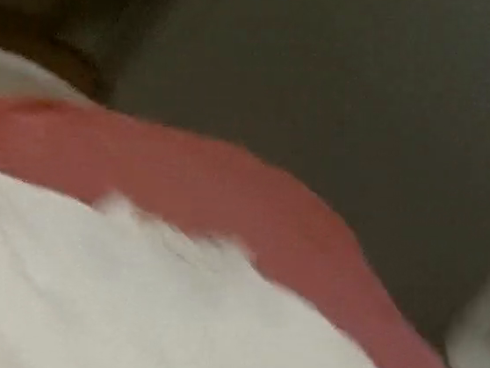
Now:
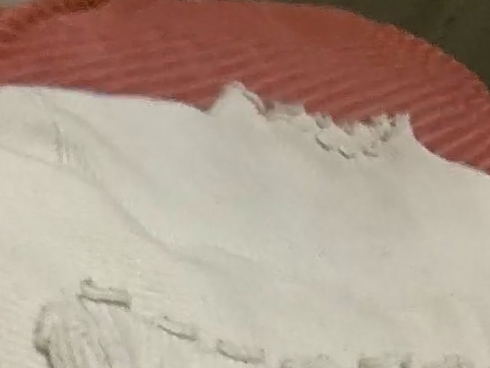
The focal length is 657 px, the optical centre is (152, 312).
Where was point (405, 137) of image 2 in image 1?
[236, 256]
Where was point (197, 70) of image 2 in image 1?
[102, 177]
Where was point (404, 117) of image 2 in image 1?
[242, 241]
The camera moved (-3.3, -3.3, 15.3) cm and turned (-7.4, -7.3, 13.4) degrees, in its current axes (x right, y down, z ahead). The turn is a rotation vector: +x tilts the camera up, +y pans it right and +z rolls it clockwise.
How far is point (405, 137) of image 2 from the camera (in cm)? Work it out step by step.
In image 1: (236, 256)
Lens distortion: too large to triangulate
Estimated depth ≈ 35.5 cm
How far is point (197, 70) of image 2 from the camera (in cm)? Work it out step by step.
In image 1: (102, 177)
Lens distortion: too large to triangulate
Estimated depth ≈ 35.6 cm
